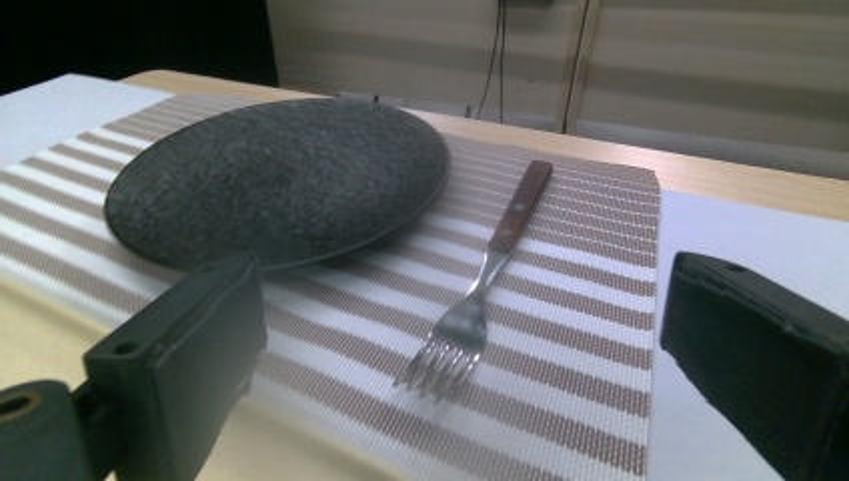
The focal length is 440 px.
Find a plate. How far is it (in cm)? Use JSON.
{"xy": [273, 181], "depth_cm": 28.7}
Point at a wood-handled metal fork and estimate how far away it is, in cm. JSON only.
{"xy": [491, 281], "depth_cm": 21.8}
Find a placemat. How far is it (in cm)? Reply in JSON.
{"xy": [561, 331], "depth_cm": 19.3}
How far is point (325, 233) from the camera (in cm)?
23.5
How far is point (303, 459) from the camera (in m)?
0.148
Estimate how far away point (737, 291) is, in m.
0.069
